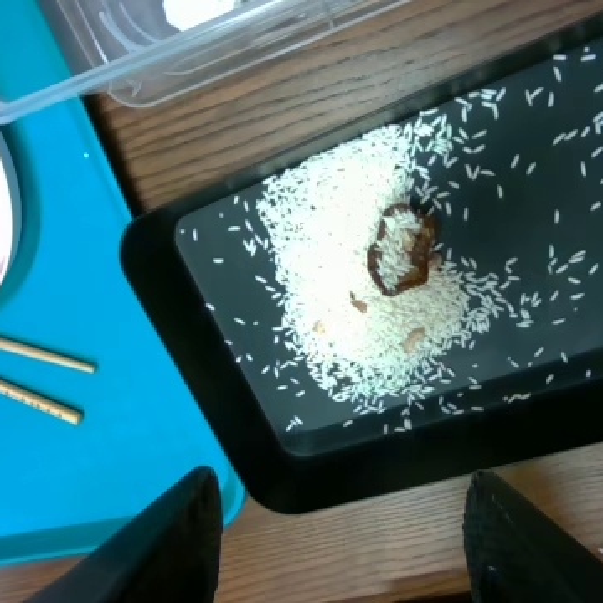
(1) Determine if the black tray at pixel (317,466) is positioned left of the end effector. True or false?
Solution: true
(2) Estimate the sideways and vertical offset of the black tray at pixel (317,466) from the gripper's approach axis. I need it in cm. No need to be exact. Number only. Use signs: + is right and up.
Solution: [-2, -16]
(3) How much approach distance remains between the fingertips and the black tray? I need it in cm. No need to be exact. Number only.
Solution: 19
